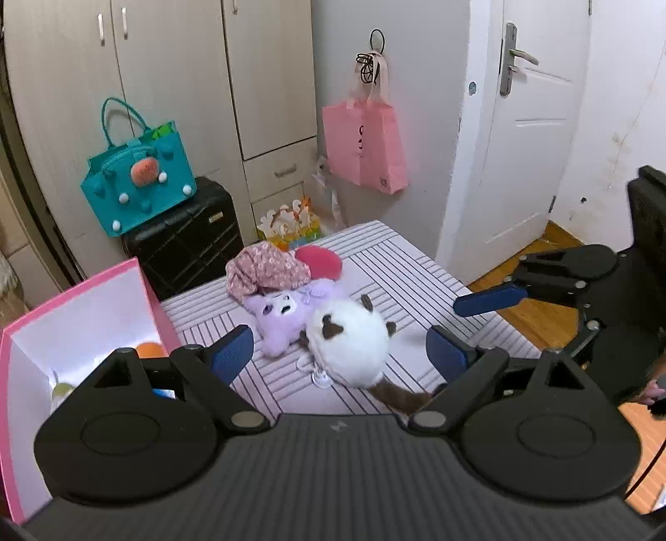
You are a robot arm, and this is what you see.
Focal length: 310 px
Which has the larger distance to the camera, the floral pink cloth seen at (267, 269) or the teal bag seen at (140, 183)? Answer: Probably the teal bag.
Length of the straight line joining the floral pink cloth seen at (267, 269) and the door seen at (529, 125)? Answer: 99.4 cm or so.
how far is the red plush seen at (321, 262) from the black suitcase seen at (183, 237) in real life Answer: Somewhere around 58.4 cm.
